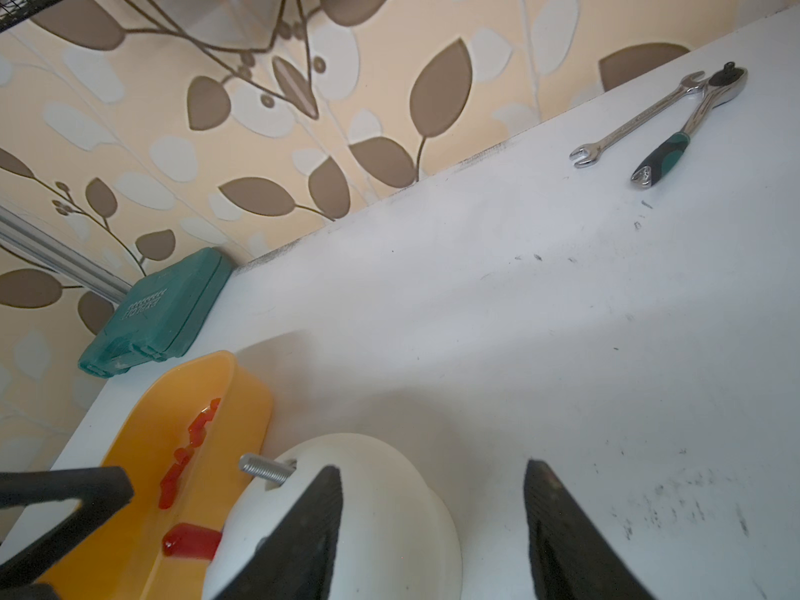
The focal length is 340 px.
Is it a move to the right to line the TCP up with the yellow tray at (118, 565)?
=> no
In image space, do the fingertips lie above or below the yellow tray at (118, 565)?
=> above
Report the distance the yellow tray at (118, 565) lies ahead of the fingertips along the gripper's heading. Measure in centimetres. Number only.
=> 11.8
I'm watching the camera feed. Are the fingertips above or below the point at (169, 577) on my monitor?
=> above
